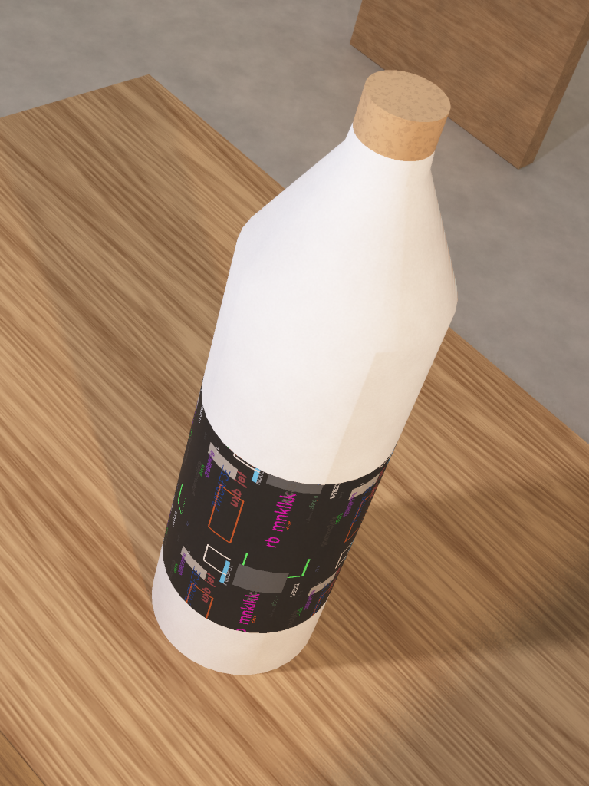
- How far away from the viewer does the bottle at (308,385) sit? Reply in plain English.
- 432mm or so.
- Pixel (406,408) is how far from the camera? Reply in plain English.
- Somewhere near 463mm.
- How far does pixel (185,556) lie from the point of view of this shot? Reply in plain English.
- 539mm, roughly.
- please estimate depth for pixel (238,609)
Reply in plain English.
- About 539mm.
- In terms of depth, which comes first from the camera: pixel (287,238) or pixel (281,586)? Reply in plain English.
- pixel (287,238)
